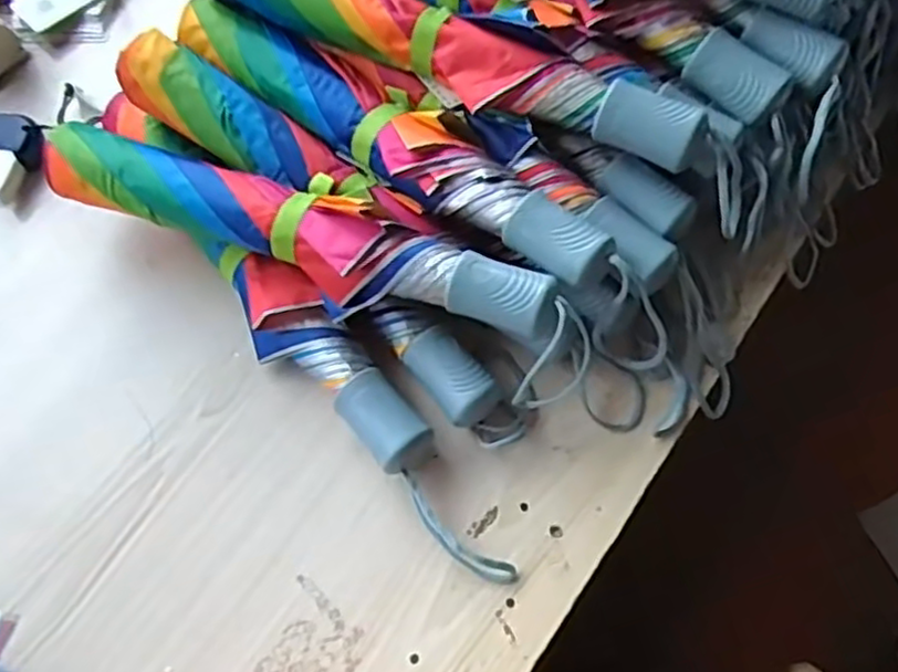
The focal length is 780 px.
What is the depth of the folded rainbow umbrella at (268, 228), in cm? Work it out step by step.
Endpoints: (42, 156), (556, 310)
Actual span ≈ 32.6 cm
Span in the image = √((556 − 42)² + (310 − 156)²) = 537 px
Depth = focal length × actual span / span in the image = 780 × 32.6 / 537 = 47.4 cm
